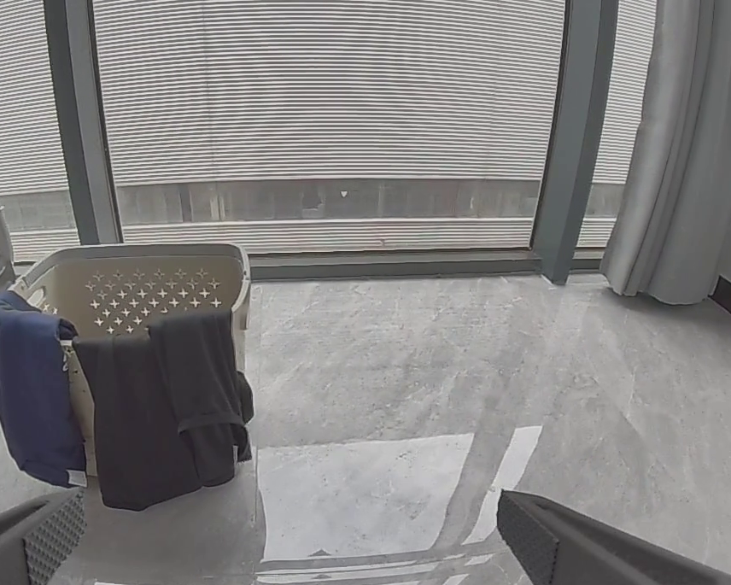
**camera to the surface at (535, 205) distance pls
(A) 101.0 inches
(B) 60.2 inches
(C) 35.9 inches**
B

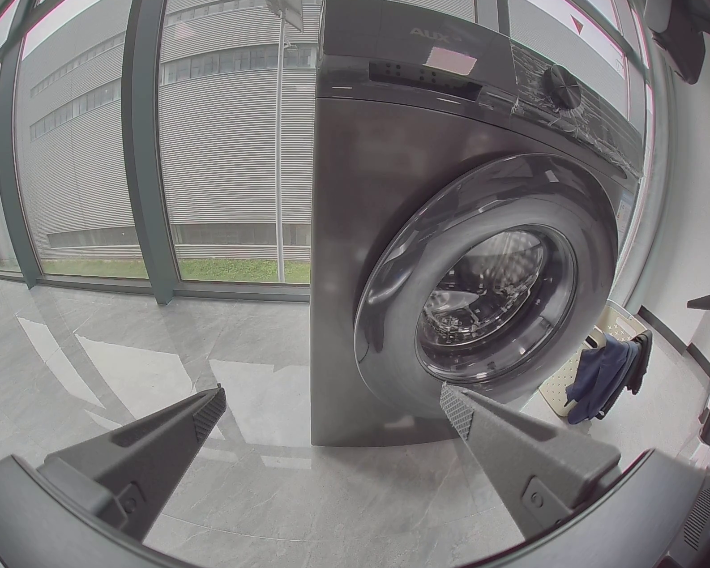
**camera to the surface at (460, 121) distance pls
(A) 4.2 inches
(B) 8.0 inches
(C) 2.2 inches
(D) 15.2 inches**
B

